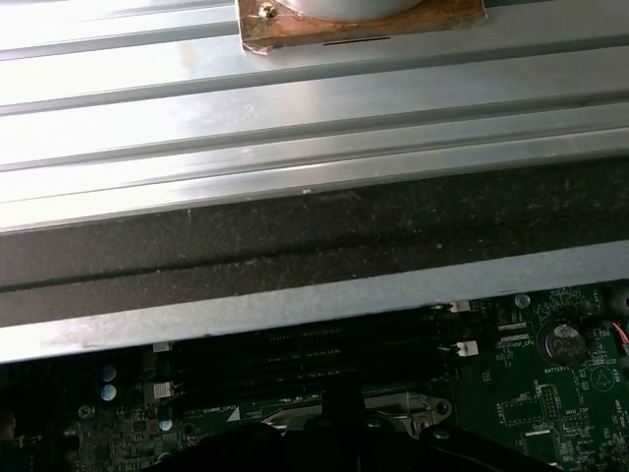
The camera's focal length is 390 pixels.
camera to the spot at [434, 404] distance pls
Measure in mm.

I'd estimate 192 mm.

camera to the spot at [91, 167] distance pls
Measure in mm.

I'd estimate 243 mm.

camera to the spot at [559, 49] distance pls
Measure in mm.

I'd estimate 258 mm.

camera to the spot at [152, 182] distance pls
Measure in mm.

I'd estimate 242 mm.

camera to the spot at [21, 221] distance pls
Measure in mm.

I'd estimate 235 mm.

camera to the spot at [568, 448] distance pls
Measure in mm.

I'd estimate 191 mm.

